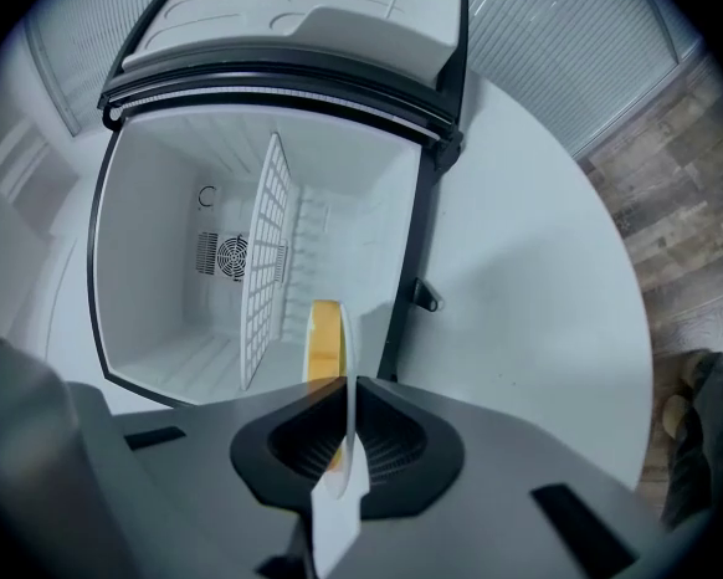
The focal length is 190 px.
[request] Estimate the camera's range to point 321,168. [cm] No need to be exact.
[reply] 27 cm
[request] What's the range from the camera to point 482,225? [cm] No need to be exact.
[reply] 16 cm
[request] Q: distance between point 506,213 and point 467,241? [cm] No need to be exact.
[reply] 5 cm
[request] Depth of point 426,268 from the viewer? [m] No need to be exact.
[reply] 0.24 m
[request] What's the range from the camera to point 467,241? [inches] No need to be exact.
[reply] 7 in
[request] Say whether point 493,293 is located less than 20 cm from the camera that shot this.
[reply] yes
